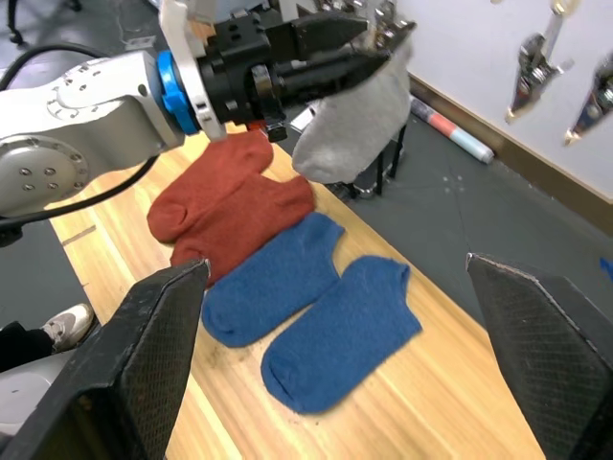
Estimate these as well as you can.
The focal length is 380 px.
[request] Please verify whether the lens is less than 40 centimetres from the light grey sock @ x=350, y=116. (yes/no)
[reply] yes
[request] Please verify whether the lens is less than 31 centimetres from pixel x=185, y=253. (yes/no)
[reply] no
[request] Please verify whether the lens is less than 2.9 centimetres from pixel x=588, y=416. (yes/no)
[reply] no
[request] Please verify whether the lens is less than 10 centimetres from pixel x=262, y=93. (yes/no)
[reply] no
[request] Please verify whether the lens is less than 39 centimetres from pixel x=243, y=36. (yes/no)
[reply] yes
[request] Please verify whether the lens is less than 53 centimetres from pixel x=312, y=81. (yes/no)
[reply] yes
